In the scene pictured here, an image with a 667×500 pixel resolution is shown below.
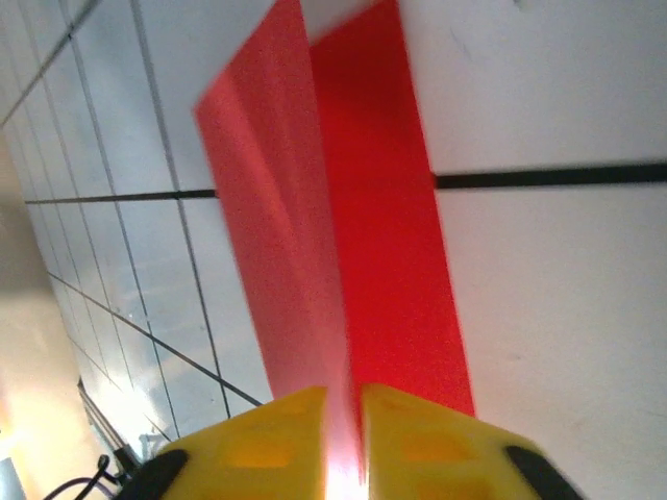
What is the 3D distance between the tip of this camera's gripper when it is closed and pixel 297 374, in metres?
0.07

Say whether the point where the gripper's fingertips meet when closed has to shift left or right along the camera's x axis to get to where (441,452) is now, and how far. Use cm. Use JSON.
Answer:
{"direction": "right", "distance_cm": 1.7}

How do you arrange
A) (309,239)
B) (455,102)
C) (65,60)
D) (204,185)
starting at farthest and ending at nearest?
(65,60)
(204,185)
(309,239)
(455,102)

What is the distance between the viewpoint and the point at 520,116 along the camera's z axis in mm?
77

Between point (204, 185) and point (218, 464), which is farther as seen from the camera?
point (204, 185)

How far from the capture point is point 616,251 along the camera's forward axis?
0.235ft

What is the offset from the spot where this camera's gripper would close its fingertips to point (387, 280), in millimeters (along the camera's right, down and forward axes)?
(12, -27, 17)

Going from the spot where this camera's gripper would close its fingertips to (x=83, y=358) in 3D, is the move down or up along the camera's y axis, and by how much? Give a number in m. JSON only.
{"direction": "down", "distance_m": 0.110}

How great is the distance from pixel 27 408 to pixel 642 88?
32.67 inches

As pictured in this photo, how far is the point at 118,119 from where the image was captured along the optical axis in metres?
0.23

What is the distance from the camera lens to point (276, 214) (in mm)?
140

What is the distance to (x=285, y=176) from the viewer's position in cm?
13.0

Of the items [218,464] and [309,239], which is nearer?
[218,464]

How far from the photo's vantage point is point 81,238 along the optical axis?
369 millimetres

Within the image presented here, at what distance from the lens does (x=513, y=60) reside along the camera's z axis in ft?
0.25

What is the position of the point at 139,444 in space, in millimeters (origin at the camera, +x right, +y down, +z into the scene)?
(-210, 206, 442)

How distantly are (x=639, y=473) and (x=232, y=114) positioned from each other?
0.15 meters

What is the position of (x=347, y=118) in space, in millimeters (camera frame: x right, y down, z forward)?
(4, -35, 105)

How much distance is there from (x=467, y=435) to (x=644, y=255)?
1.68 inches

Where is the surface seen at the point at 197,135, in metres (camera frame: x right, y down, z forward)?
(-0.055, -0.048, 0.167)

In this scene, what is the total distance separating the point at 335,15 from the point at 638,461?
117 mm

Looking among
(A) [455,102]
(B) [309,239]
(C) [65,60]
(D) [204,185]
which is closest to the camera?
(A) [455,102]

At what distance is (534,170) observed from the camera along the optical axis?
7.8 cm

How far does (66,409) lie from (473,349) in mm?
789

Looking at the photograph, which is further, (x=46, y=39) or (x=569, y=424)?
(x=46, y=39)

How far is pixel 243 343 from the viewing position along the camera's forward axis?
188mm

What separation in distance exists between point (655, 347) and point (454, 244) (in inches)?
1.62
